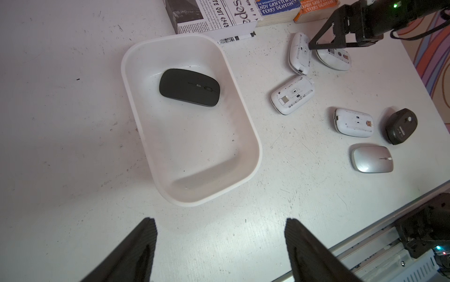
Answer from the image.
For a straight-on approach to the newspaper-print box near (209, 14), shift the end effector 0.033 metres left and 0.152 metres up.
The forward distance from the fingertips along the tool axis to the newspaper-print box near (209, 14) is 0.322 metres.
